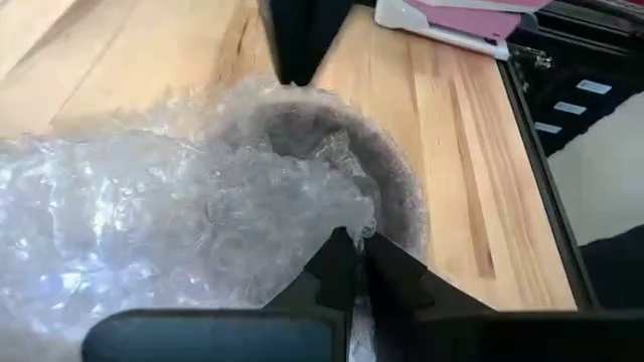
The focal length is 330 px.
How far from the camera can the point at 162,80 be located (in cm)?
26.7

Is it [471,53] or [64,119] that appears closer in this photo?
[64,119]

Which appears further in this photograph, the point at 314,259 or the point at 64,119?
the point at 64,119

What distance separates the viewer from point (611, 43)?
0.418 m

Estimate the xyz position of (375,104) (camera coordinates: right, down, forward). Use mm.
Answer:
(48, -76, 306)

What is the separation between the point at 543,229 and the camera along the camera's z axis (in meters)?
0.271

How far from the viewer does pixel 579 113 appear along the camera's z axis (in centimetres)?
48.1

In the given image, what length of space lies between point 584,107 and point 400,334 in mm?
566

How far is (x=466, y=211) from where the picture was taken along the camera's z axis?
264 millimetres

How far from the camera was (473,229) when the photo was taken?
256 millimetres

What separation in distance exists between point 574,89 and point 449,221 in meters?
0.359

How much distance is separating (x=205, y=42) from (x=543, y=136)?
1.707 feet

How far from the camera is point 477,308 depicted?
59mm

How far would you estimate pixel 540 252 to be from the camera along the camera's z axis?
25.8 centimetres

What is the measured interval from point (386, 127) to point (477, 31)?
186mm

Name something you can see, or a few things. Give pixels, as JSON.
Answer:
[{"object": "clear bubble wrap sheet", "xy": [151, 231]}]

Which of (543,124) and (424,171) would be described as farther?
(543,124)

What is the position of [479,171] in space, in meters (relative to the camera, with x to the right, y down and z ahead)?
(0.138, -0.012, 0.291)
